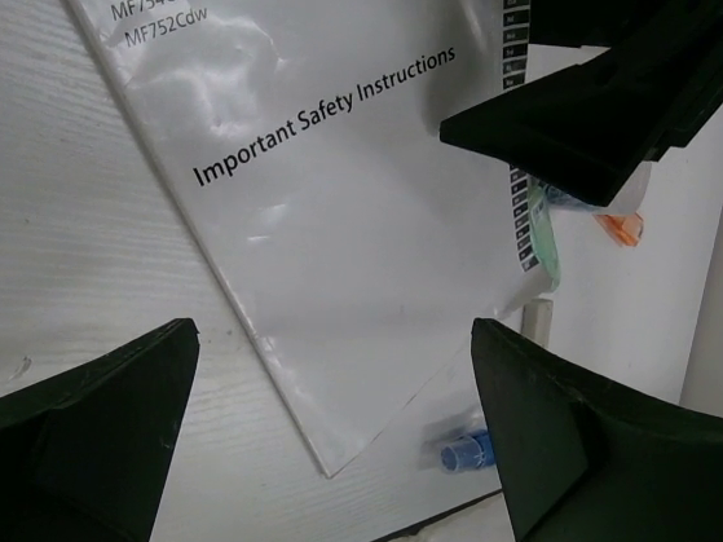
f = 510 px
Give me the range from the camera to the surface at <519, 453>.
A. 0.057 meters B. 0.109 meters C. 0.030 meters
B.
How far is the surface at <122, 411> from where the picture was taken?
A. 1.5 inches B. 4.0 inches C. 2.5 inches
B.
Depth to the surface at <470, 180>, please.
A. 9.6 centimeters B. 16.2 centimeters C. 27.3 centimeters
C.
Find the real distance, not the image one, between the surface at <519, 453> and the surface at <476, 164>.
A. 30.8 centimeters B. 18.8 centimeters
B.
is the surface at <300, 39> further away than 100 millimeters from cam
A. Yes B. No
A.
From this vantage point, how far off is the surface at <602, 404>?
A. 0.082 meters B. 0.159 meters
A.
